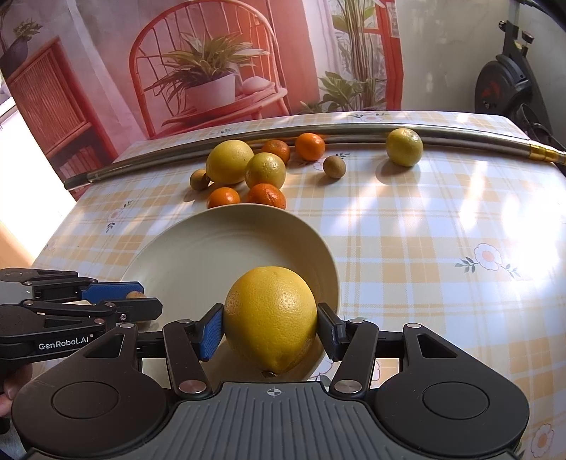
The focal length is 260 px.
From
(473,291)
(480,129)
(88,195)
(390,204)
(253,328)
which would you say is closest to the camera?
(253,328)

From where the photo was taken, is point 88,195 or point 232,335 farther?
point 88,195

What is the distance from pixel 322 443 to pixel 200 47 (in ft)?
2.48

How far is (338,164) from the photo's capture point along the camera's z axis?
0.894ft

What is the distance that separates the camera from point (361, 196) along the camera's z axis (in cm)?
25.9

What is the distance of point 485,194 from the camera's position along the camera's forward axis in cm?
21.9

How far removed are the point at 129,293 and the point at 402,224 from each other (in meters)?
0.25

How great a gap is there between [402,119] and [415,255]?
0.29 meters

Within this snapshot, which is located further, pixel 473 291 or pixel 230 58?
pixel 230 58

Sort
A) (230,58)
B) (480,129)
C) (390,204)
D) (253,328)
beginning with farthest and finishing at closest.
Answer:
1. (230,58)
2. (480,129)
3. (390,204)
4. (253,328)

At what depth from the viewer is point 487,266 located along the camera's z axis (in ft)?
0.56

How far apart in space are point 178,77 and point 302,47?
0.37 meters

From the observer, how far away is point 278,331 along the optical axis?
0.11 metres

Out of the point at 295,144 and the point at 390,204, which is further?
the point at 295,144

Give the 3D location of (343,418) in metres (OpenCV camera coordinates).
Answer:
(0.015, 0.036, 0.046)

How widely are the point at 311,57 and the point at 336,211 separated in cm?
66.2

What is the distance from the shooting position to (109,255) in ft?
0.98

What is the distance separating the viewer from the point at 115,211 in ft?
1.21

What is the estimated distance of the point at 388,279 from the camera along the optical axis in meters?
0.19

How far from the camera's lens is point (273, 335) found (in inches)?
4.42

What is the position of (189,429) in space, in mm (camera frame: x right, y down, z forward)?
(-16, 37, 42)

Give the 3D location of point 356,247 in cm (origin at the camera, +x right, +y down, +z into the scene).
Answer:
(7.3, 0.0, 22.0)

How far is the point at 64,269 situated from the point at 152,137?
1.581 ft
